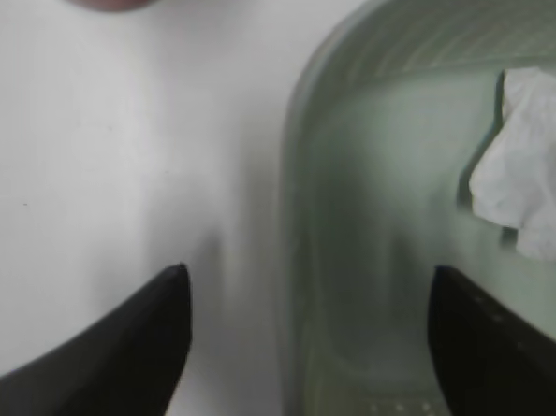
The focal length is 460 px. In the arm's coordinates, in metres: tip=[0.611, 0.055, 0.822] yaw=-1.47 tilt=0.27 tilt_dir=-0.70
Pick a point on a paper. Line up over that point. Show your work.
Paper: at (552, 184)
Where the gripper would land: (284, 248)
Gap right in the image ≈ 0.082 m
Gap up in the image ≈ 0.026 m
Image right, in the arm's axes = (cos(yaw), sin(yaw)) = (cos(-1.47), sin(-1.47)) = (0.101, -0.995)
Image up, in the arm's axes = (-sin(yaw), cos(yaw)) = (0.995, 0.101)
Move = gap right · image right + gap up · image up = 0.082 · (0.101, -0.995) + 0.026 · (0.995, 0.101) = (0.034, -0.079) m
New position = tip + move = (0.611, 0.055) + (0.034, -0.079) = (0.645, -0.024) m
Distance to move = √(0.034² + (-0.079)²) = 0.086 m
Lined up to begin with (within 0.02 m)? 0.086 ≥ 0.02, so no
